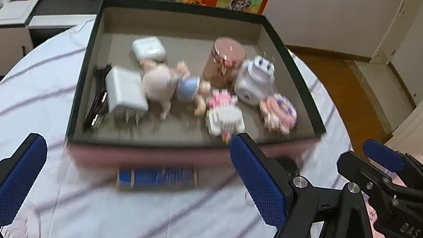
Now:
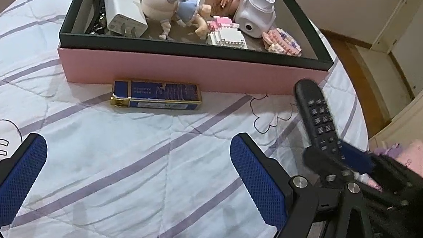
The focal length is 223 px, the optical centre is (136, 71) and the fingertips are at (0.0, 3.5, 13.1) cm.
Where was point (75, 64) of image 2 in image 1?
[82, 155]
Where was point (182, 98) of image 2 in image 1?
[180, 181]
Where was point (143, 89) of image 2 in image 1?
[145, 177]
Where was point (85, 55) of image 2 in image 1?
[91, 151]
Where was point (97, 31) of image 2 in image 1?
[100, 114]
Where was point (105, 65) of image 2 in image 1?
[110, 157]
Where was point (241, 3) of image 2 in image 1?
[240, 71]
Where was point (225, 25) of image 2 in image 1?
[223, 101]
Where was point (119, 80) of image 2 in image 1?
[123, 168]
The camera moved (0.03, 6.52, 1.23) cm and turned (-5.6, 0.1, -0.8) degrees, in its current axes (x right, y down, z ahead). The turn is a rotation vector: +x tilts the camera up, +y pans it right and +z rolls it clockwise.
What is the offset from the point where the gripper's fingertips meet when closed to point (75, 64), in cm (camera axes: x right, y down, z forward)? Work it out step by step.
Same point in image 1: (82, 155)
Lens distortion: too large to triangulate
Depth ≈ 18.7 cm
Right of the camera ≈ -5.3 cm
Down from the camera ≈ -0.6 cm
From the fingertips = (right, down, depth) - fingertips = (-5.3, -0.6, 18.7) - (0.0, 3.5, 13.1) = (-5.3, -4.1, 5.6) cm
Would the fingertips close on that exact spot? no
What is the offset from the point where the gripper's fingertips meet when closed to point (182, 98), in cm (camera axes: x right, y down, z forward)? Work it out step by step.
Same point in image 1: (180, 181)
Lens distortion: too large to triangulate
Depth ≈ 19.2 cm
Right of the camera ≈ 4.1 cm
Down from the camera ≈ 2.4 cm
From the fingertips = (right, down, depth) - fingertips = (4.1, 2.4, 19.2) - (0.0, 3.5, 13.1) = (4.1, -1.1, 6.1) cm
Would the fingertips close on that exact spot? no
